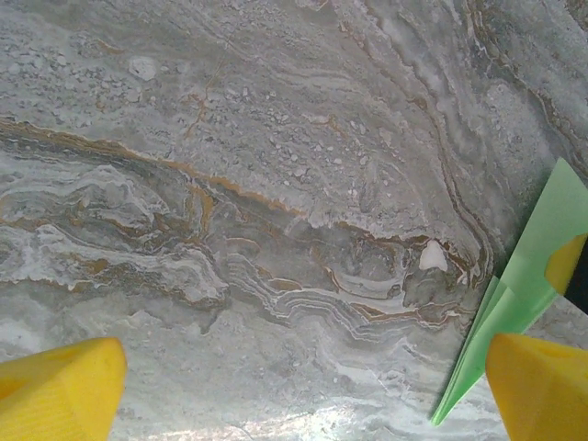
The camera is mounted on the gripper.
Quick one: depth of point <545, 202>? 0.248 meters
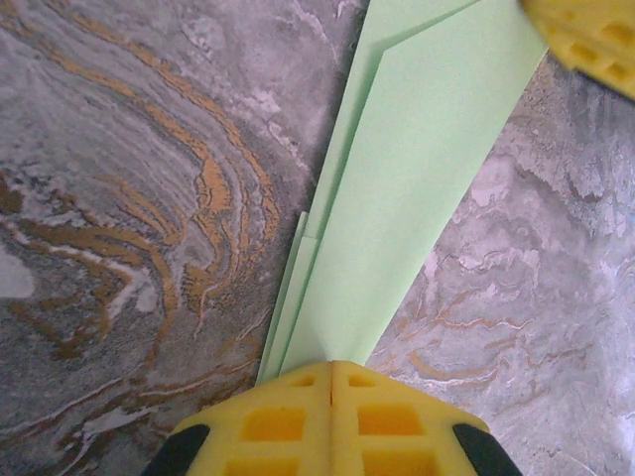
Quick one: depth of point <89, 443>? 0.066 meters
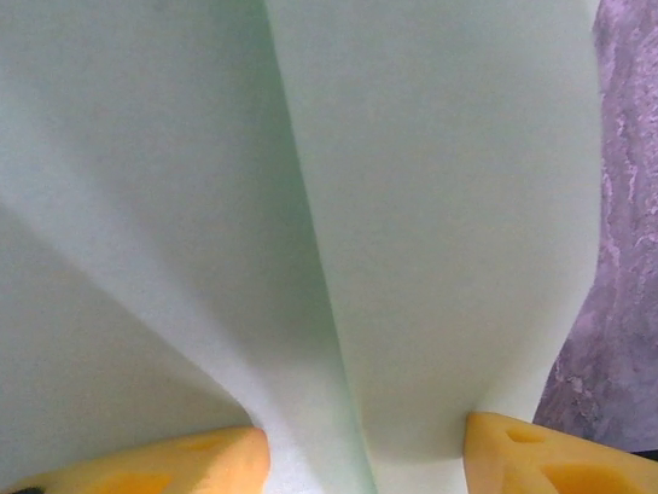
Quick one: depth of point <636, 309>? 0.129 meters
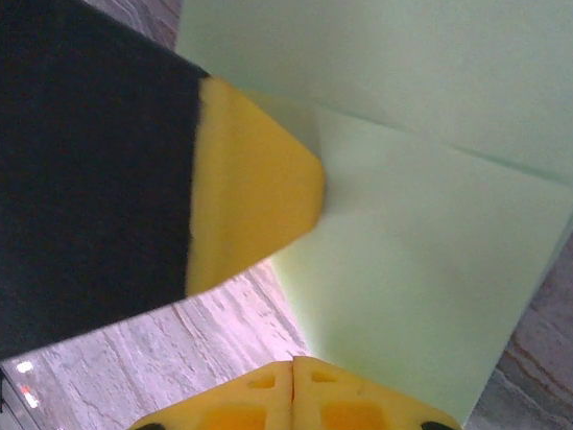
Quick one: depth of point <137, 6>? 0.121 meters
